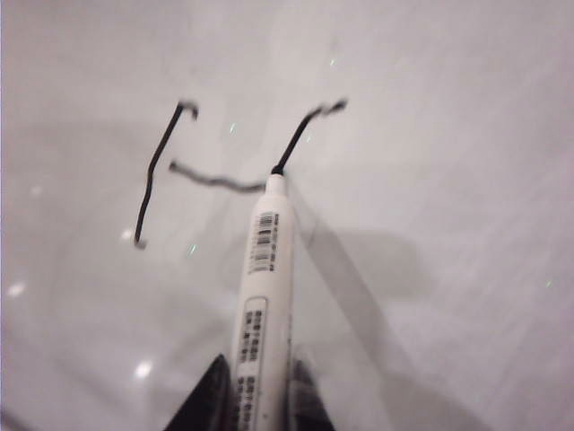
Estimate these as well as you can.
camera proximity the glossy white whiteboard panel at pixel (448,135) vs the spot at (79,351): The glossy white whiteboard panel at pixel (448,135)
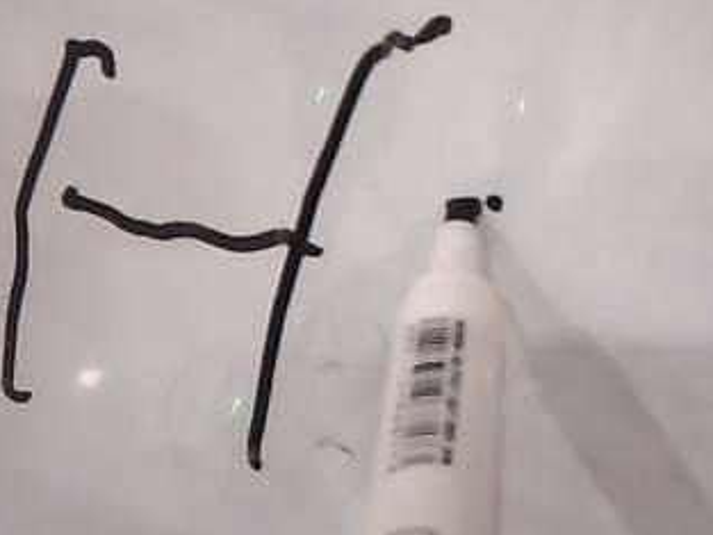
camera proximity the spot at (673,203) vs the marker at pixel (433,461): The marker at pixel (433,461)
